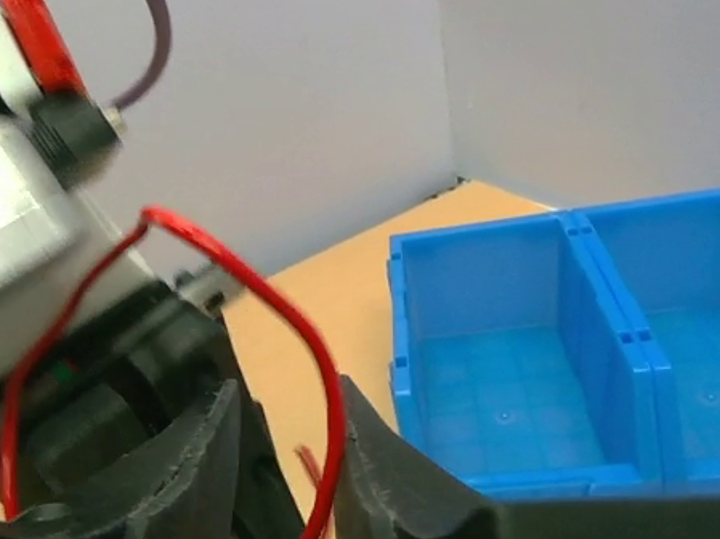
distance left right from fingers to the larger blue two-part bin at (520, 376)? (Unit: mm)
188 mm to the right.

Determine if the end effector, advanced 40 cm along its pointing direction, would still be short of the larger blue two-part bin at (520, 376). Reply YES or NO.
NO.

